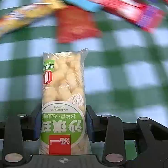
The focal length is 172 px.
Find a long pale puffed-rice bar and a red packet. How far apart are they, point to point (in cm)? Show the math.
Long pale puffed-rice bar: pixel (62, 97), depth ≈ 12.9 cm
Red packet: pixel (75, 24), depth ≈ 23.7 cm
Gap in the image plane ≈ 8.5 cm
Depth gap = 23.7 − 12.9 = 10.8 cm
Total distance = √(gap in the image plane² + depth gap²) = √(8.5² + 10.8²) = 13.7 cm
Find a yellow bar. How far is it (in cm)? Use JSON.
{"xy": [22, 17], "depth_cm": 23.9}
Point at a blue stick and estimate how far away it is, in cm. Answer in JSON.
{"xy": [79, 3], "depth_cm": 26.0}
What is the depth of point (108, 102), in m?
0.175
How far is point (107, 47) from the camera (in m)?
0.218
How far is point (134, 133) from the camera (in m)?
0.086
